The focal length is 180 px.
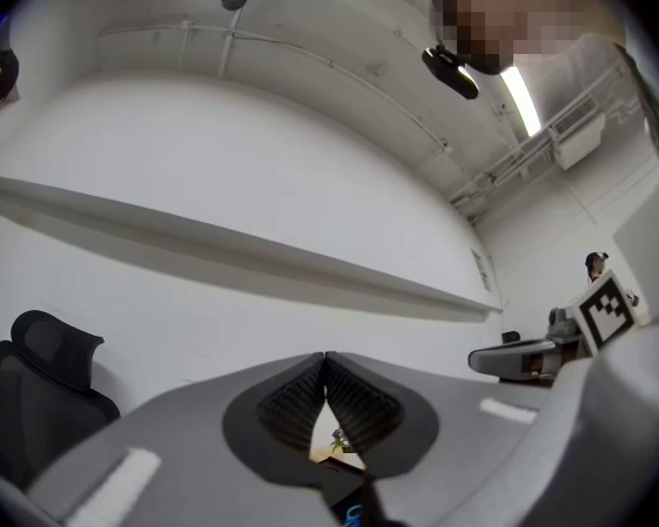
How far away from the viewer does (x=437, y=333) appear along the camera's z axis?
1.13 meters

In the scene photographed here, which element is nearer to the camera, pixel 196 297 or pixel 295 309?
pixel 196 297

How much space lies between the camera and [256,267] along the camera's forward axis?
69.7 cm

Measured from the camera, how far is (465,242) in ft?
6.31

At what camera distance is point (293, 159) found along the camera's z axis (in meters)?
0.87

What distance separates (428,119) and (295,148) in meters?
1.74

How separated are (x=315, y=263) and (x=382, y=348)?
56.1cm

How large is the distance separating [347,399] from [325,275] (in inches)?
30.32

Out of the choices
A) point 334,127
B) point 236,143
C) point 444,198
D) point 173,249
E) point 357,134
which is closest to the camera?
point 173,249

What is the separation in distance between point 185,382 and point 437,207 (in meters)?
2.46

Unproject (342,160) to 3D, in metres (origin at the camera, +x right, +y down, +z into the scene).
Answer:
(0.097, -0.721, 1.138)

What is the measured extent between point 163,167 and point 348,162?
3.583 feet

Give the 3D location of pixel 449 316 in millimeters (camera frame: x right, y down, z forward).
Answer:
(1014, 438, 1315)

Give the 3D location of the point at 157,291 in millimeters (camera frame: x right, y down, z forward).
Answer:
(-607, 98, 464)

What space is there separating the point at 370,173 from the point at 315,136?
0.49 meters

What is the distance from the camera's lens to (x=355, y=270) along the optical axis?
804 mm

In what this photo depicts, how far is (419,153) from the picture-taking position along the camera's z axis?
5.799ft

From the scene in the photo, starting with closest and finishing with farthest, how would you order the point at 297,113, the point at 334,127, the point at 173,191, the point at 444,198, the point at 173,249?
the point at 173,191
the point at 173,249
the point at 297,113
the point at 334,127
the point at 444,198

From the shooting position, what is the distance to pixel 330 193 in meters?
0.89

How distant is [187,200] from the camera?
0.49 meters

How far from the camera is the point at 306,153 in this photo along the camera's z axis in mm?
961

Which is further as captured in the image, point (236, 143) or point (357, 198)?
point (357, 198)

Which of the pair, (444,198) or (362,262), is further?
(444,198)
